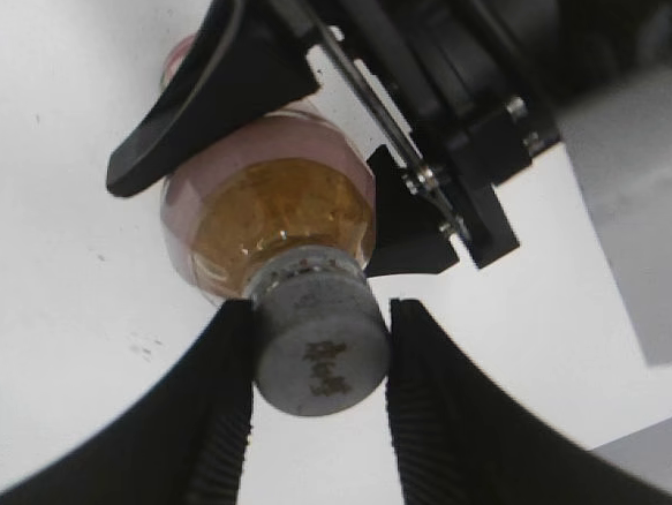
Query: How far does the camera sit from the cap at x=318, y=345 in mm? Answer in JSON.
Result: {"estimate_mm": 109}
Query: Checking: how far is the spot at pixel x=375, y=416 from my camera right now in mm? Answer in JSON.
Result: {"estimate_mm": 448}
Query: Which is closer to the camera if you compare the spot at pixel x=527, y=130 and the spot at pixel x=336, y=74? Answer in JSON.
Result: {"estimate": "spot at pixel x=527, y=130"}
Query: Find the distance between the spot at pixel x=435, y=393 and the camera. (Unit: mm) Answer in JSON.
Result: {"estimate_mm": 84}
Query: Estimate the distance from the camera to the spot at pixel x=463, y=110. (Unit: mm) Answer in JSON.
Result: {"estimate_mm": 129}
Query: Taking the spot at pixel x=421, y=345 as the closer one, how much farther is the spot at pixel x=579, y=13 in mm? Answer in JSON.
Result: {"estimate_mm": 25}
